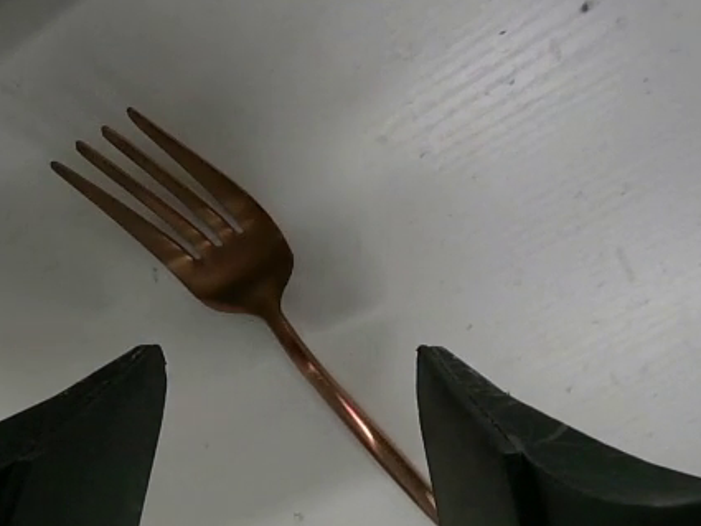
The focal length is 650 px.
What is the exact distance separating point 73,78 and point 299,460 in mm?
123

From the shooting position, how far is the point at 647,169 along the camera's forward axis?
161 mm

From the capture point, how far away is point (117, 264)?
14.8 cm

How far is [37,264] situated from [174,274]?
0.03 metres

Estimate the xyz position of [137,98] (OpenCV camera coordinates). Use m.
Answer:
(-0.043, -0.034, 0.130)

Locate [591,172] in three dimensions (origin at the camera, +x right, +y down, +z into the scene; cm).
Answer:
(5.7, -2.2, 15.8)

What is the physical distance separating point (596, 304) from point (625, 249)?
17 mm

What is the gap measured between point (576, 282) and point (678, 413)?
0.231 feet

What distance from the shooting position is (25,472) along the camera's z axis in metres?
0.08

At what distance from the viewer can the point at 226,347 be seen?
0.17 metres

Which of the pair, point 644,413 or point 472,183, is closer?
point 472,183

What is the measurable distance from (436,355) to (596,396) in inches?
3.42

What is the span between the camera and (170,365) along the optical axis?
16.5cm

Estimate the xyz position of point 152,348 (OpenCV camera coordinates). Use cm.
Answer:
(-4.6, 2.0, 14.7)

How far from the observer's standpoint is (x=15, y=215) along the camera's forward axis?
13.8 centimetres

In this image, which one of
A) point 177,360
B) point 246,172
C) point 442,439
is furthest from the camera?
point 177,360

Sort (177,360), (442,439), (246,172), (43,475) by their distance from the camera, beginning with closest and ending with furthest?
(43,475)
(442,439)
(246,172)
(177,360)

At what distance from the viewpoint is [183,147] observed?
0.14 metres

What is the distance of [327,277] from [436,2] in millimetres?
67

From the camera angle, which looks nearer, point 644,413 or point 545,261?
point 545,261

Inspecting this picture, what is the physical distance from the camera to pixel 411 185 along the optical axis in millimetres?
152

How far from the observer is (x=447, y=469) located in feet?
0.39

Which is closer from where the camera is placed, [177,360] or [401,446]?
[177,360]
